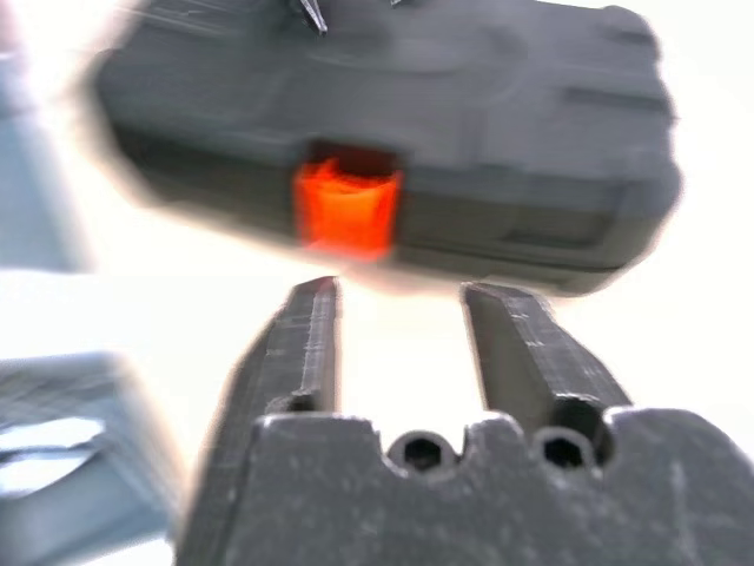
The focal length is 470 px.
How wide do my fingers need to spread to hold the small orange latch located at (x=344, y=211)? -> around 36 millimetres
